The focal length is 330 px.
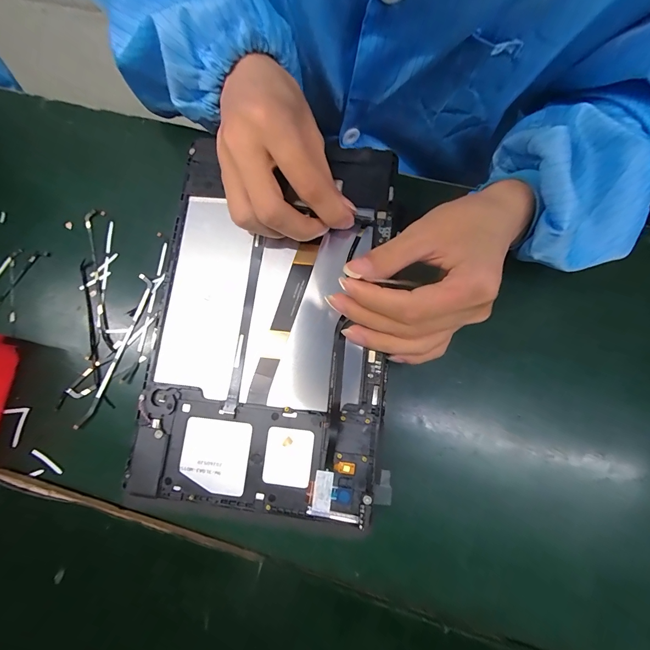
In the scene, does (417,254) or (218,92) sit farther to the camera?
(218,92)

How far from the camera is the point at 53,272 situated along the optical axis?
0.31 meters

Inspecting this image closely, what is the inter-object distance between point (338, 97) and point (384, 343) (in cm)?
23.7

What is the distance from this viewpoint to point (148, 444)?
20.0 centimetres

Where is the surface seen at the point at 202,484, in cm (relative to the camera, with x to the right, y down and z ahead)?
(-7.3, 9.6, 19.5)

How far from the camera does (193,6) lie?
0.18 meters

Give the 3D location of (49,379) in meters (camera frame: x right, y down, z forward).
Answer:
(-0.250, 0.049, 0.295)

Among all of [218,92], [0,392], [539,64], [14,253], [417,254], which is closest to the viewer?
[417,254]

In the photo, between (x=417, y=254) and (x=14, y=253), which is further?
(x=14, y=253)

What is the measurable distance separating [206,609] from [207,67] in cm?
37.8

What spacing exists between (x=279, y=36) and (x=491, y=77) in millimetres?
165

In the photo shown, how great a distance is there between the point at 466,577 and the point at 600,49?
40.0cm

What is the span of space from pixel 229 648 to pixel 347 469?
18.2 centimetres

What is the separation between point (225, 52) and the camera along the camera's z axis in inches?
7.78

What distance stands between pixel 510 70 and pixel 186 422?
0.34 metres

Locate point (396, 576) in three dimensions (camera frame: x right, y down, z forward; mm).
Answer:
(54, 190, 247)

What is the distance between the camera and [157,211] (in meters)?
0.33

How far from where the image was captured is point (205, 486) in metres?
0.20

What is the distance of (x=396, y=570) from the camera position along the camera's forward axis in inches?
9.77

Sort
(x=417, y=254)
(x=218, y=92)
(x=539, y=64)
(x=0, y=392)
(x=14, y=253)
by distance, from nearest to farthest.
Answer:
(x=417, y=254) < (x=218, y=92) < (x=539, y=64) < (x=0, y=392) < (x=14, y=253)

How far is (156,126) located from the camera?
344mm

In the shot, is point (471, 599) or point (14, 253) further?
point (14, 253)

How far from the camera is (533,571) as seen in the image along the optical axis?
248mm
